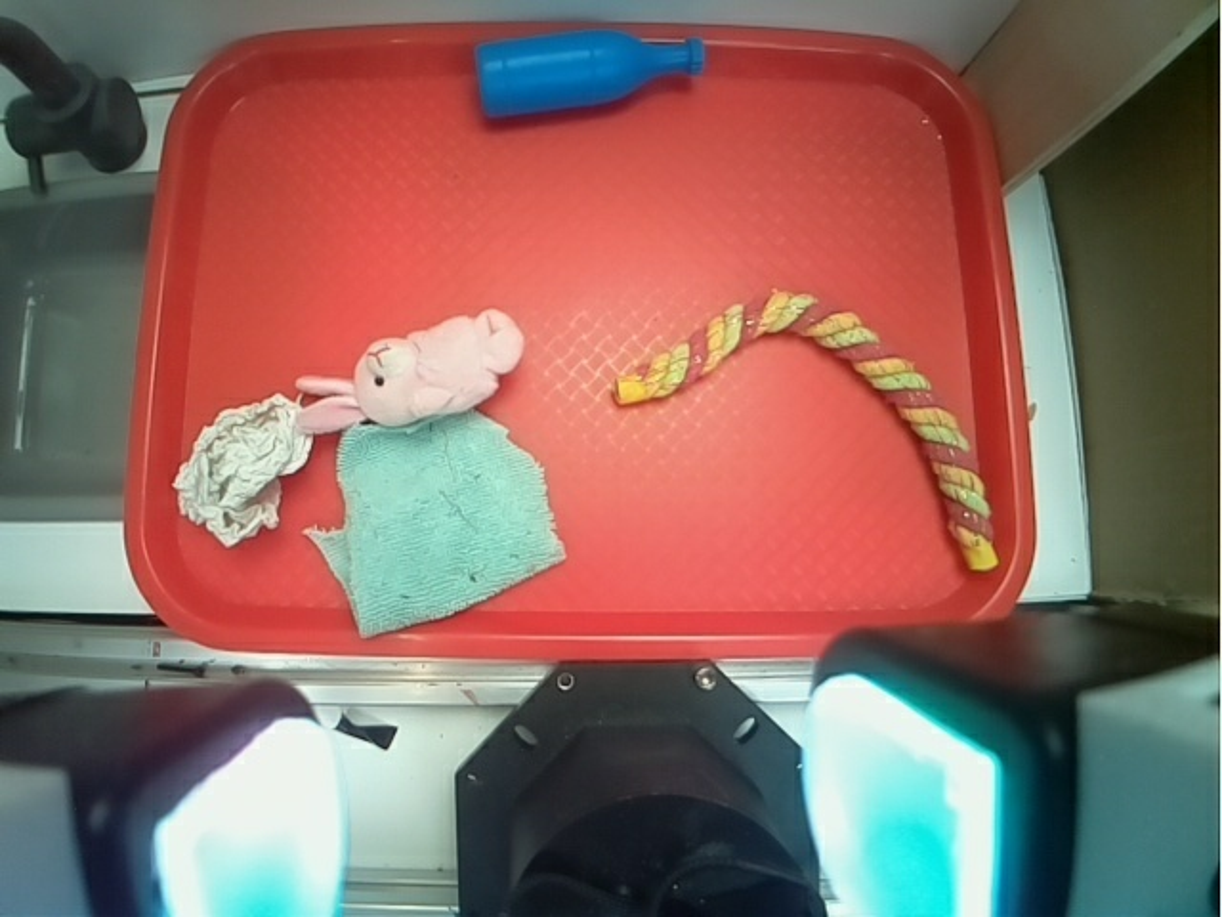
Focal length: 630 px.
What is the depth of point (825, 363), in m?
0.292
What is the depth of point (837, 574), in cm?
28.3
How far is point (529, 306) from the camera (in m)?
0.295
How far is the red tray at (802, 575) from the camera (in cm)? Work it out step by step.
Actual size ~ 41.0 cm
Edges: (140, 341), (1018, 341)
Size in the image = 1018 - 140 = 878 px
Depth = focal length * actual size / size in the image = 630 * 41.0 / 878 = 29.4 cm
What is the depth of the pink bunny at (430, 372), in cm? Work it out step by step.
Actual size ~ 10.0 cm
Edges: (303, 412), (524, 344)
Size in the image = sqrt((524 - 303)**2 + (412 - 344)**2) = 231 px
Depth = focal length * actual size / size in the image = 630 * 10.0 / 231 = 27.3 cm
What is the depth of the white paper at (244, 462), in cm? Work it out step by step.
Actual size ~ 6.4 cm
Edges: (210, 532), (279, 393)
Size in the image = sqrt((279 - 210)**2 + (532 - 393)**2) = 155 px
Depth = focal length * actual size / size in the image = 630 * 6.4 / 155 = 26.0 cm
